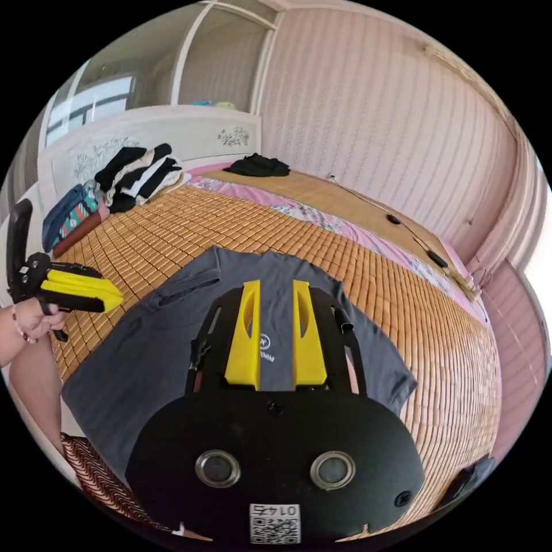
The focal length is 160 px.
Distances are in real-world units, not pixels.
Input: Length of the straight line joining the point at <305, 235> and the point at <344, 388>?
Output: 20.8 in
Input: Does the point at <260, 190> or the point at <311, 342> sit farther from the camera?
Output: The point at <260, 190>, I'd say.
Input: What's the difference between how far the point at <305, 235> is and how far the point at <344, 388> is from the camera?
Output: Estimated 19.1 in.
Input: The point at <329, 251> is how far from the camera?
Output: About 19.3 in from the camera.
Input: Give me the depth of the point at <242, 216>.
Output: The camera is 22.0 in from the point at <242, 216>.
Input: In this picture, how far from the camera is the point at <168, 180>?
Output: Somewhere near 25.1 in.
